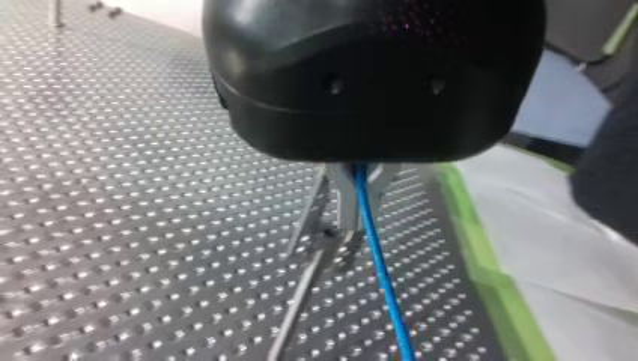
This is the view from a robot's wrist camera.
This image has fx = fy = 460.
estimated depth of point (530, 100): 102.2 cm
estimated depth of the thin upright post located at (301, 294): 23.8 cm
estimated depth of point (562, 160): 92.8 cm
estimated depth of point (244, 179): 46.1 cm
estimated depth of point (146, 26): 73.4 cm
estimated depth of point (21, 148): 38.5 cm
